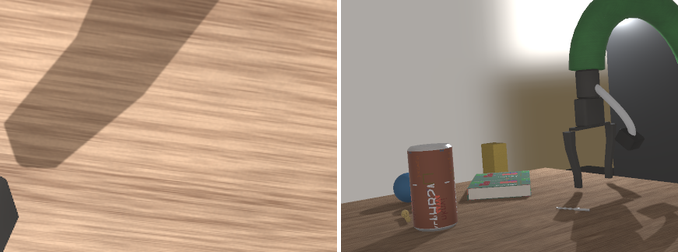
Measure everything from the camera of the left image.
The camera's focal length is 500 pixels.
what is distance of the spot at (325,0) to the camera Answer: 86 millimetres
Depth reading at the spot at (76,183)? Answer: 121 millimetres
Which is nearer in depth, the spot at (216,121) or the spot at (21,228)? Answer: The spot at (216,121)
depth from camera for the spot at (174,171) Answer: 116 millimetres
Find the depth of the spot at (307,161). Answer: 110 millimetres
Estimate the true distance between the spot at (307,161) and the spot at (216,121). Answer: 23 millimetres
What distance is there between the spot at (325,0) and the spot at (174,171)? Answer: 51 millimetres
